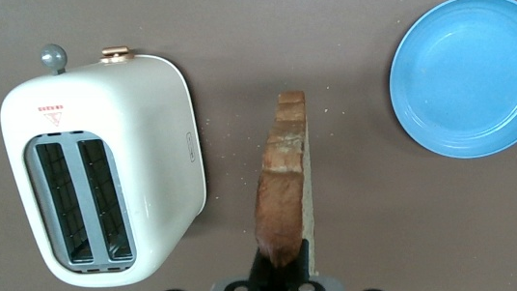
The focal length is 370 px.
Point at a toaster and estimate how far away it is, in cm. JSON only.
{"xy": [102, 143], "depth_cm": 34.5}
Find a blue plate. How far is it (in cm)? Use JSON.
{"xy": [475, 68], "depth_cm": 46.0}
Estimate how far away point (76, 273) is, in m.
0.383
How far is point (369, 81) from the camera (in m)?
0.478
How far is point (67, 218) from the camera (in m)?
0.386
